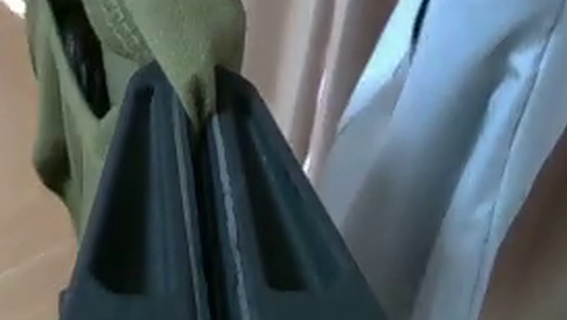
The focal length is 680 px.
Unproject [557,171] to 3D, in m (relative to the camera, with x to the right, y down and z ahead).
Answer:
(0.293, 0.010, 0.815)

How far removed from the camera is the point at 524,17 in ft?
1.119

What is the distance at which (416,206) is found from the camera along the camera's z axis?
40.2 centimetres

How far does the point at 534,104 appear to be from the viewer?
36.4 cm

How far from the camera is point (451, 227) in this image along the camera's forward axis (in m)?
0.395

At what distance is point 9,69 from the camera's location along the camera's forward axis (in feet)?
5.132

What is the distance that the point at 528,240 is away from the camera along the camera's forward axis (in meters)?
0.895

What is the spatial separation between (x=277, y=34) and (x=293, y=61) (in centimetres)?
4.7

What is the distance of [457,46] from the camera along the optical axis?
35.3 centimetres

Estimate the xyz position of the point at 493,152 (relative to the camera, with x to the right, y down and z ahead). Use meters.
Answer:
(0.103, -0.005, 0.367)

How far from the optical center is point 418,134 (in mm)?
379

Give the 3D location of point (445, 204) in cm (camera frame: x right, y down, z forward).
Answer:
(8.6, 2.4, 39.8)

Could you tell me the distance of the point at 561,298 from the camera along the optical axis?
85.2cm

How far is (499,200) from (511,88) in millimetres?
61
